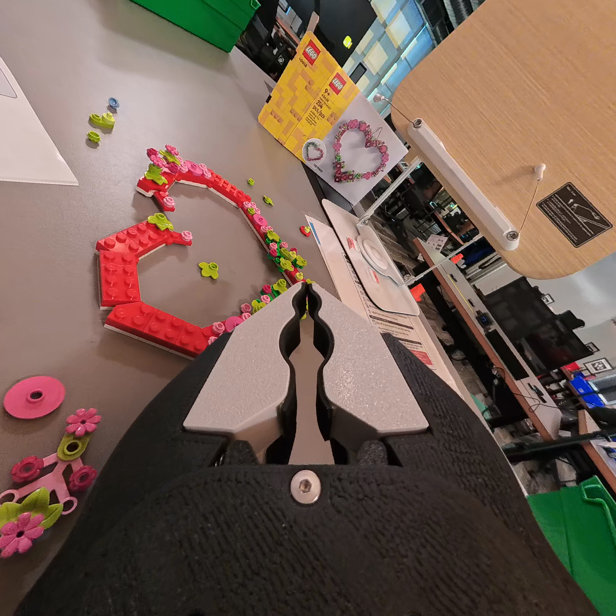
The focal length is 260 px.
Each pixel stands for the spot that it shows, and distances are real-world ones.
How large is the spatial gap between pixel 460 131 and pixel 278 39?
3.787m

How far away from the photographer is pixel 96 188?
0.168 m

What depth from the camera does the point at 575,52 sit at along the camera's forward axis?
30.0cm

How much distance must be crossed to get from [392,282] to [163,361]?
1.276ft

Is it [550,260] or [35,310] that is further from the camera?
[550,260]

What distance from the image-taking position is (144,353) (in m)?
0.135

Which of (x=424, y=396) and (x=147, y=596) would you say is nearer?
(x=147, y=596)

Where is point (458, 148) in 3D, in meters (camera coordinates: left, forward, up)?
(-0.201, 0.345, 0.213)

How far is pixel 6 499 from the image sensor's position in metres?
0.083

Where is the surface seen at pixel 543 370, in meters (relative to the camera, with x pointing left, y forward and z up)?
(-2.278, 2.495, -0.602)

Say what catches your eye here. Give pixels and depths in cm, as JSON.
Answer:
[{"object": "lime leaf", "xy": [208, 269], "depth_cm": 19.1}, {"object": "pink disc", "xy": [33, 396], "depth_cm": 9.9}]

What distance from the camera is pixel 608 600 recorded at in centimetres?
12.3

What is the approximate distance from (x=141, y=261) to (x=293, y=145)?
40.9 centimetres

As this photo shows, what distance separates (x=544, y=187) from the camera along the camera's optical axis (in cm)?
31.5

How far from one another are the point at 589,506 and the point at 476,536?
23.4cm

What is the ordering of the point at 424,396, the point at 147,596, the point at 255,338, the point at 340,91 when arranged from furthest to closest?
the point at 340,91
the point at 255,338
the point at 424,396
the point at 147,596

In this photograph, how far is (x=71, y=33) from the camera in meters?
0.238

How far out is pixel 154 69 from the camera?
307mm
